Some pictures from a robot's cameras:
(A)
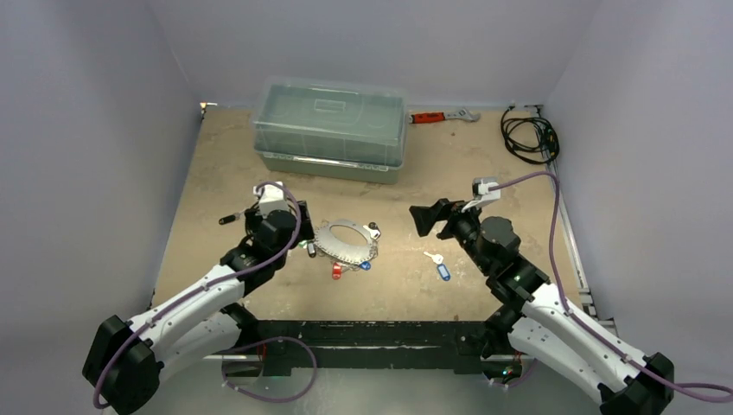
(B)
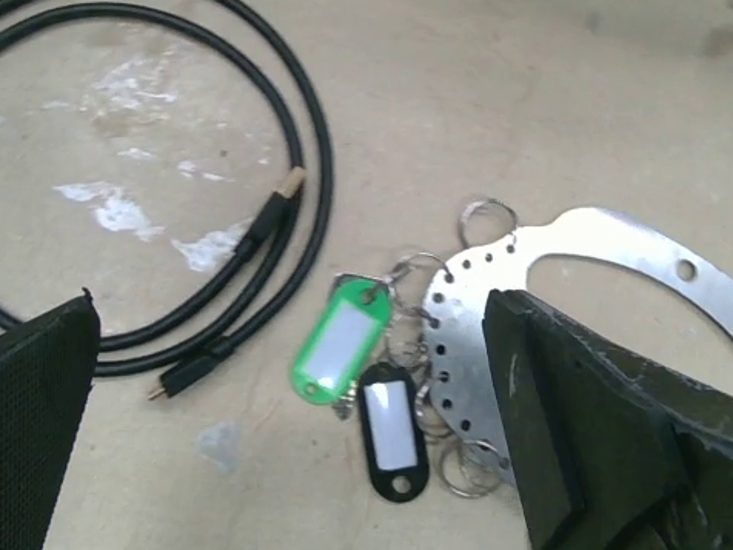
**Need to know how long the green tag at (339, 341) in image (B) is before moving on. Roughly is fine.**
5 centimeters

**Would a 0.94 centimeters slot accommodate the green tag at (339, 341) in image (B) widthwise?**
Nope

